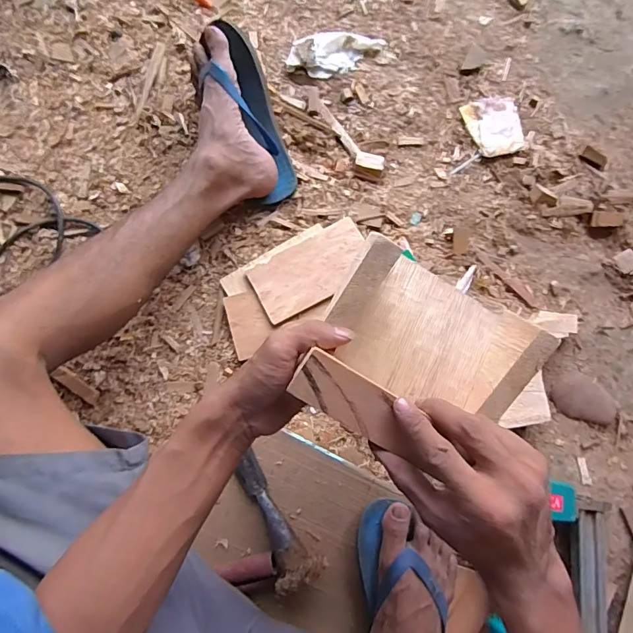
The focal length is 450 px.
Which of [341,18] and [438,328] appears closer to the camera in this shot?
[438,328]

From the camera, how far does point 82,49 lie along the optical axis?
71.2 centimetres

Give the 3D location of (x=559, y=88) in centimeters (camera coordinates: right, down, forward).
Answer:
(38.7, -36.3, 71.2)

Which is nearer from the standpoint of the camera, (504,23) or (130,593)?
(130,593)

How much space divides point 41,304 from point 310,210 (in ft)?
1.202

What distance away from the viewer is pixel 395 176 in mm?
675

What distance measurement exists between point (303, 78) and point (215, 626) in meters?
0.722

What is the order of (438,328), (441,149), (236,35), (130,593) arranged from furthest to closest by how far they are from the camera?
(441,149) → (236,35) → (438,328) → (130,593)

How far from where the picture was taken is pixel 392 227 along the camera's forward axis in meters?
0.650

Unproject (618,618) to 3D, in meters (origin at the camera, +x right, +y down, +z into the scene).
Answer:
(0.360, 0.359, 0.532)

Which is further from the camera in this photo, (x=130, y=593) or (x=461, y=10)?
(x=461, y=10)

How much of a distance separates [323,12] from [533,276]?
1.772ft

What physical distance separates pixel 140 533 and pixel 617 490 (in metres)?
0.576

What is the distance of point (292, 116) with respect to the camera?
69.7cm

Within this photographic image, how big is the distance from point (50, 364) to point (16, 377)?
0.155 ft

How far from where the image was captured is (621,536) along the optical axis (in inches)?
22.11

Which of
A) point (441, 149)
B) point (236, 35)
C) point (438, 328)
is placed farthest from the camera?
point (441, 149)

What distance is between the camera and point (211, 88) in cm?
59.3

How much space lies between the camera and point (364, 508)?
20.58 inches

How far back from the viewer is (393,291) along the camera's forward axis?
0.394 metres

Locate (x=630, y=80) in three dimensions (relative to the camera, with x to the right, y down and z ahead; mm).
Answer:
(498, -374, 709)

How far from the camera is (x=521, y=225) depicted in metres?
0.657

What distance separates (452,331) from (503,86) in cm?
51.2
